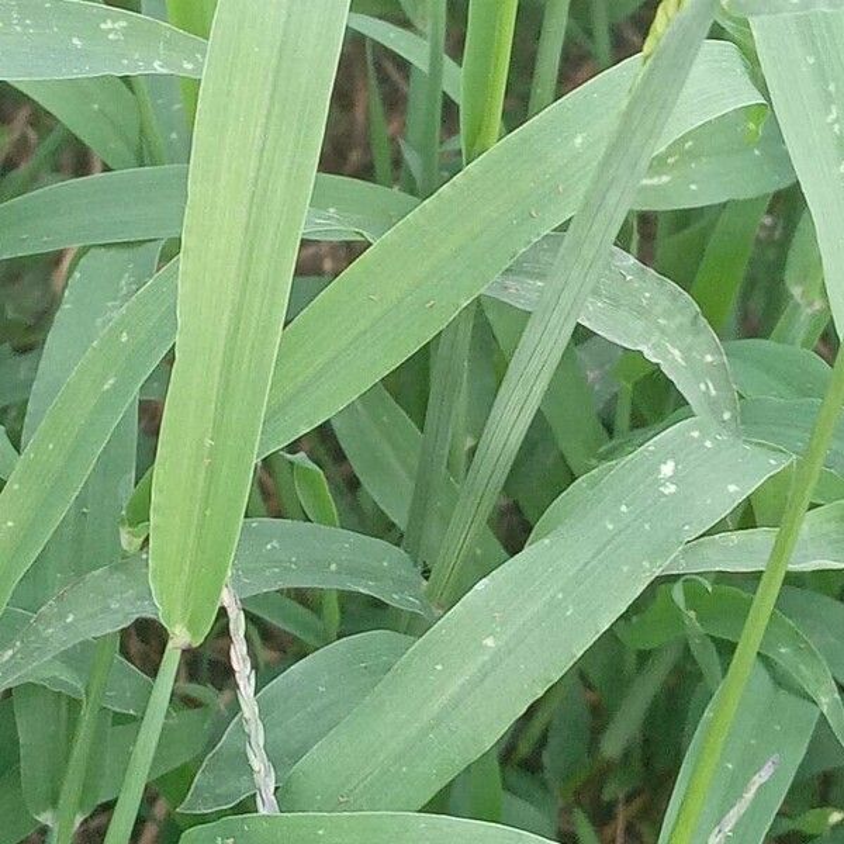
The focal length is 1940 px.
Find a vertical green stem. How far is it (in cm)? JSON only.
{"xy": [438, 426], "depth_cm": 44.4}
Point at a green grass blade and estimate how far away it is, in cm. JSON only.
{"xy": [79, 526], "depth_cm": 44.3}
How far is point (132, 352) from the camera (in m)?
0.387
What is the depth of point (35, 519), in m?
0.380
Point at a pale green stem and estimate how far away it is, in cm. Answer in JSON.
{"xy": [377, 123], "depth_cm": 59.6}
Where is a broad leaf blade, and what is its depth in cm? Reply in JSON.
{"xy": [526, 622], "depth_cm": 37.4}
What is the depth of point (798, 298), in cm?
48.2
